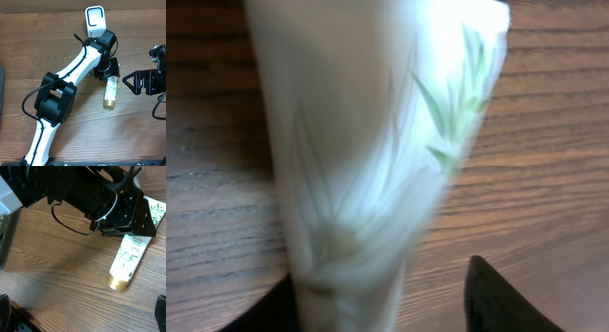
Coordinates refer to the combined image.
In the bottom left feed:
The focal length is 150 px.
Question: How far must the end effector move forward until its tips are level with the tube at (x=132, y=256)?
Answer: 218 mm

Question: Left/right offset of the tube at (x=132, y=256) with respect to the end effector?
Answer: right by 107 mm

